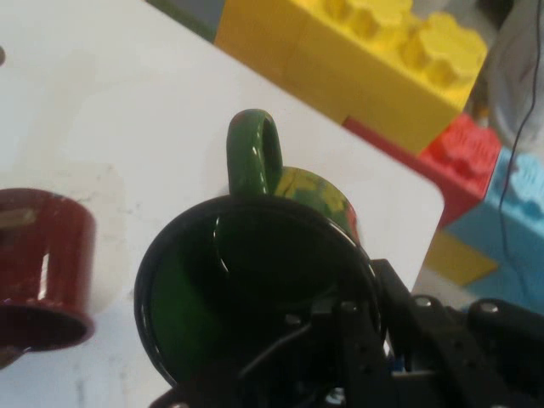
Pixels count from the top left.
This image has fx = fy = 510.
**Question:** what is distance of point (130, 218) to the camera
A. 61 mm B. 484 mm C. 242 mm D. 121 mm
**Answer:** B. 484 mm

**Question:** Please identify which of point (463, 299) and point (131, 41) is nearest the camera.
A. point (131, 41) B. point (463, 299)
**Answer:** A. point (131, 41)

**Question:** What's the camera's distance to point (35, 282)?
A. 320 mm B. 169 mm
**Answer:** A. 320 mm

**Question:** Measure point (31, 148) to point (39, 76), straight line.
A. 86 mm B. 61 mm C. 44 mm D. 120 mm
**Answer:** A. 86 mm

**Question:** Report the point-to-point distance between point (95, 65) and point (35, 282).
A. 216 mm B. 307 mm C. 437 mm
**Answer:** B. 307 mm

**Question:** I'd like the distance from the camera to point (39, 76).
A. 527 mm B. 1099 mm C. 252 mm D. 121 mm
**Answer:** A. 527 mm

